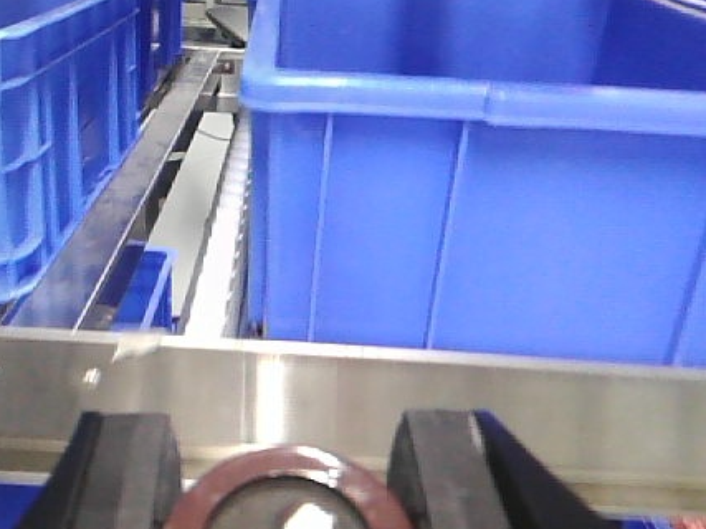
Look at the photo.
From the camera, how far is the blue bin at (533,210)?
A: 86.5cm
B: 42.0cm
B
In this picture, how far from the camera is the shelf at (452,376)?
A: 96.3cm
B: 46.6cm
B
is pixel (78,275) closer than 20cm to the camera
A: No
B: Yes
A
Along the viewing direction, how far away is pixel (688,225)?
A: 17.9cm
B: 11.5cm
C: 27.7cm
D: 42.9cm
D
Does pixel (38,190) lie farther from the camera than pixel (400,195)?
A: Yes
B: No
A
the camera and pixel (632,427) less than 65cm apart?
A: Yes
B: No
A
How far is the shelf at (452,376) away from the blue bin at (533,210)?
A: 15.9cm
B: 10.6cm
B
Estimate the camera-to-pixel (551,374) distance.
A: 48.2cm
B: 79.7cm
A
